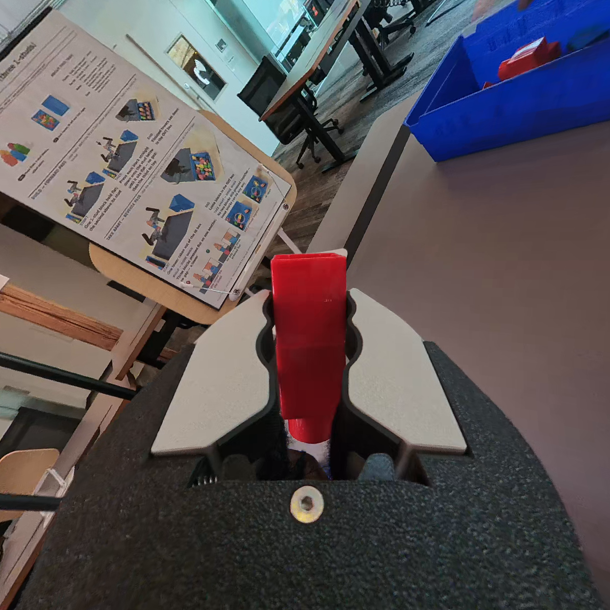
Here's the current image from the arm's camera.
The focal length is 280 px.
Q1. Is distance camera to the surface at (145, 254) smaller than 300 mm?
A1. Nope.

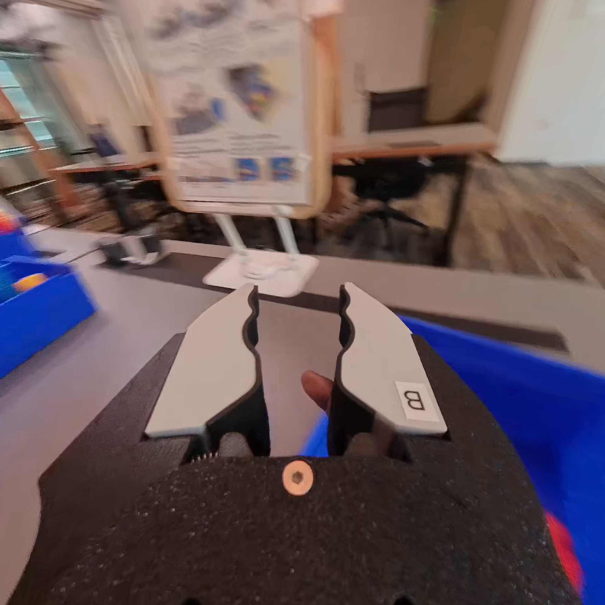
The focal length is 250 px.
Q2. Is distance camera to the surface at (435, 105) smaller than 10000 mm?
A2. Yep.

